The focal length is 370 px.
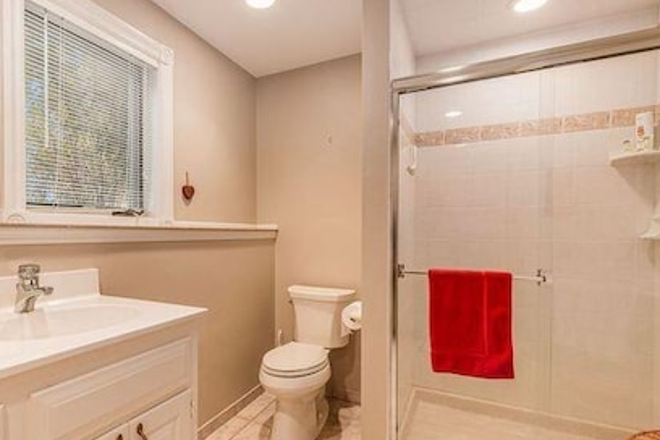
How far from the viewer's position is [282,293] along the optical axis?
8.57ft

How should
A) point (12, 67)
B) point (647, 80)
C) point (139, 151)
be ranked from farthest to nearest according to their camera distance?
point (647, 80) → point (139, 151) → point (12, 67)

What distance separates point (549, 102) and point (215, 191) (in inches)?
75.4

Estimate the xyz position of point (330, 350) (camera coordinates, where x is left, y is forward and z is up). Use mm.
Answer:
(32, 2444, -879)

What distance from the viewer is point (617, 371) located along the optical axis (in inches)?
85.7

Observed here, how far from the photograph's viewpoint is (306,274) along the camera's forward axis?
255cm

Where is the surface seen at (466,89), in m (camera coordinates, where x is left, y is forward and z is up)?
(-0.74, 2.32, 0.74)

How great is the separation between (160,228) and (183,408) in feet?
2.99

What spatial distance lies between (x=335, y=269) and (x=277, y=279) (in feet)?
1.49

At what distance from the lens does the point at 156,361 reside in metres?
0.91

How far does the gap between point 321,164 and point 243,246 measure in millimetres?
770

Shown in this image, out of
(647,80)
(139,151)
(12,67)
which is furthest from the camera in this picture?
(647,80)

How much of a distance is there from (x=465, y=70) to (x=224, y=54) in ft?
4.74

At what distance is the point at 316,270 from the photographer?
253 cm

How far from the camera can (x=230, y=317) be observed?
7.01 feet

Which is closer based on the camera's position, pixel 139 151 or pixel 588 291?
pixel 139 151

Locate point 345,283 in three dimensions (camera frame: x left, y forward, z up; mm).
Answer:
(-61, 2459, -431)

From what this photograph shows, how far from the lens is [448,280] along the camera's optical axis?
181 cm

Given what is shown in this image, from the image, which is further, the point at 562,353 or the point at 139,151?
the point at 562,353

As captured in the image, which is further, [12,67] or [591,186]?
[591,186]

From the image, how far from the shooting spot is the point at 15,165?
1.11m

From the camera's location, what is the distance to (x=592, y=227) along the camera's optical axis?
2235mm

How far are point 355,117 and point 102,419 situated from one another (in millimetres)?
2155
